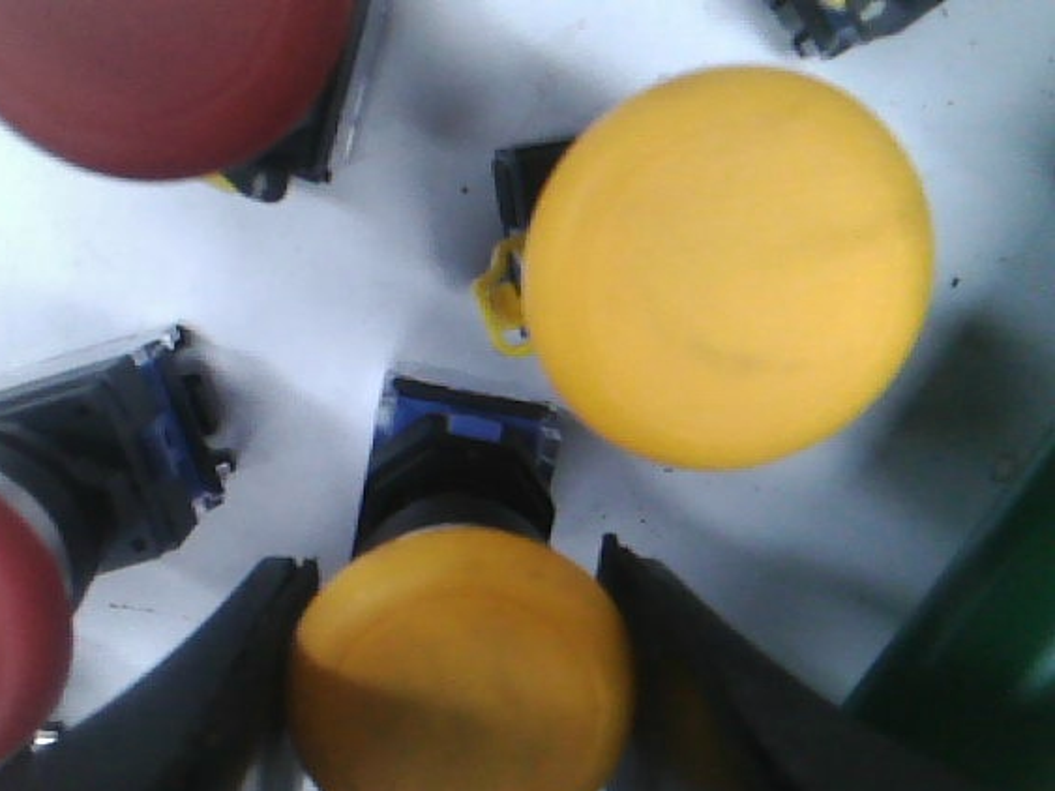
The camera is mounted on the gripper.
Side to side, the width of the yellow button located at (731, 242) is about 3.8 cm.
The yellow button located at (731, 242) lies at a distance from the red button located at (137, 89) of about 5.4 cm.
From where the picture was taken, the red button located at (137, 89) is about 8.0 cm away.
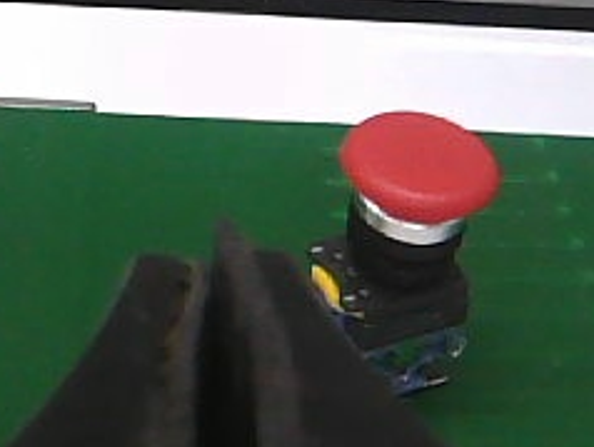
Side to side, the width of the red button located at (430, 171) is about 3.8 cm.
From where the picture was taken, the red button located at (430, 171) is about 30.4 cm away.
